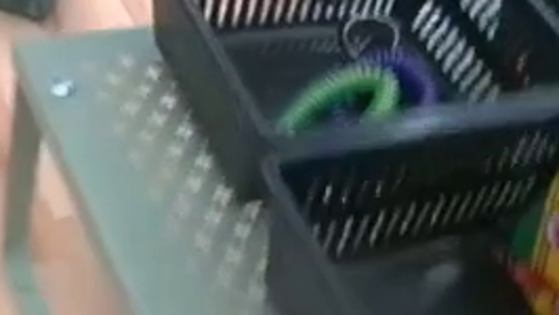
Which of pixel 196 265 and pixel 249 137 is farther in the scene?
pixel 196 265

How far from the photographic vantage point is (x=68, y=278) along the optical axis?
14.41 inches

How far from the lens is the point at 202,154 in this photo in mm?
250

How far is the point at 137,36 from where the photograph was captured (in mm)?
281

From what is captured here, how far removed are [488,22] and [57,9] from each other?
1.090 ft

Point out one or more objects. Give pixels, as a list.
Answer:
- black mesh tray (452, 177)

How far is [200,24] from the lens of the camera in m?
0.218

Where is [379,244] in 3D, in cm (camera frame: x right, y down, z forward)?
(3.5, 3.1, 24.1)

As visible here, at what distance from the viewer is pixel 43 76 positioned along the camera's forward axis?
0.826ft

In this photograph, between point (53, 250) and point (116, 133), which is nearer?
point (116, 133)

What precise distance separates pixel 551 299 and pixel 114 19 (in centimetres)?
38.9

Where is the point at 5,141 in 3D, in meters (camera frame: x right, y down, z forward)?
(-0.170, -0.010, 0.415)

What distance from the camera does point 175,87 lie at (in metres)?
0.269

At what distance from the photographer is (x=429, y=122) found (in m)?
0.217

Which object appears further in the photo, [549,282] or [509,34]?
[509,34]

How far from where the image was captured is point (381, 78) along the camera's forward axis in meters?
0.276

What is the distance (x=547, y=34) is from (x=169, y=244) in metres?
0.171

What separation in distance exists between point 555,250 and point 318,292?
0.106 meters
